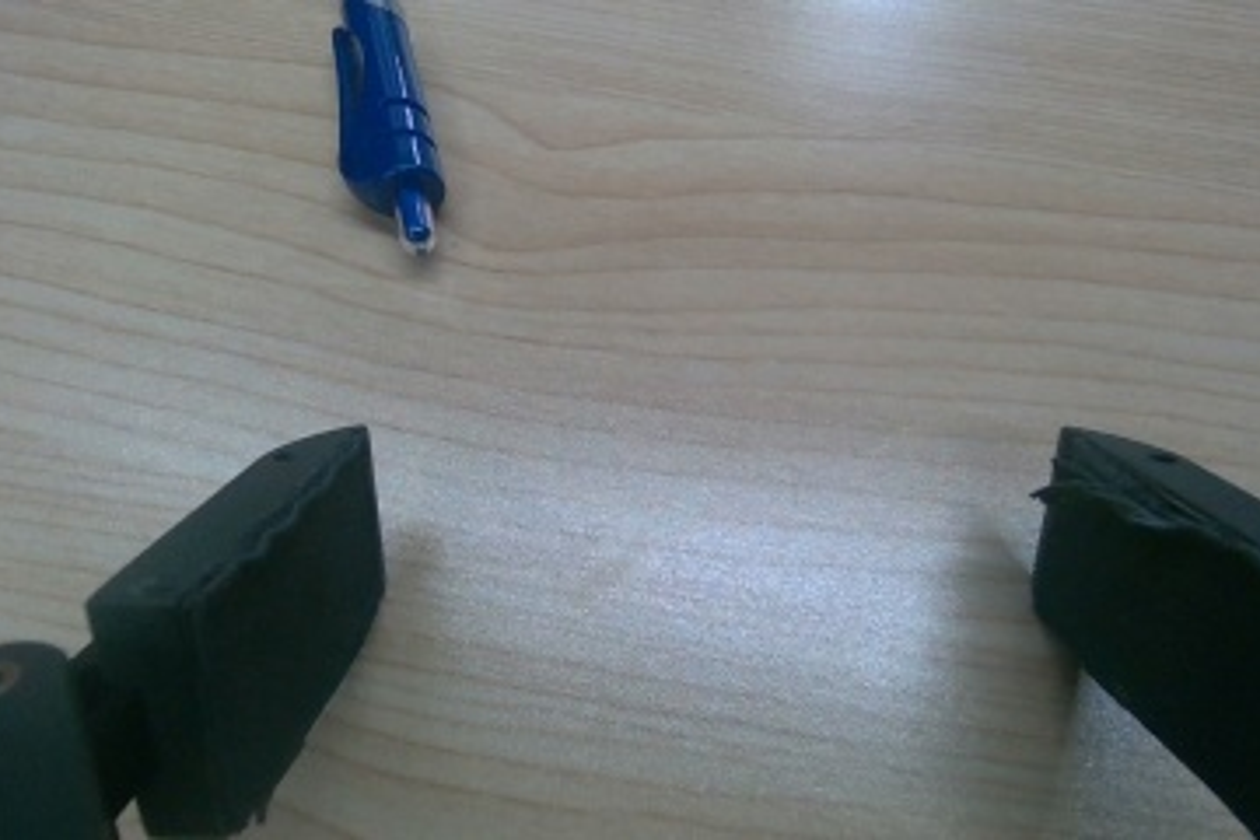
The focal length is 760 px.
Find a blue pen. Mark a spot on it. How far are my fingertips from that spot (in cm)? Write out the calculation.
Where the fingertips would meet: pixel (702, 478), depth ≈ 11.2 cm
Blue pen: pixel (390, 148), depth ≈ 12.3 cm
Forward = object depth - fingertip depth = 12.3 - 11.2 = 1.1 cm
Right of the fingertips ≈ -5.0 cm
Down from the fingertips ≈ -5.3 cm
Total distance = √(forward² + right² + down²) = √(1.1² + (-5.0)² + (-5.3)²) = 7.4 cm
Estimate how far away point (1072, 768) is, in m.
0.092
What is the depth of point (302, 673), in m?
0.071
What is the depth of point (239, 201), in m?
0.132
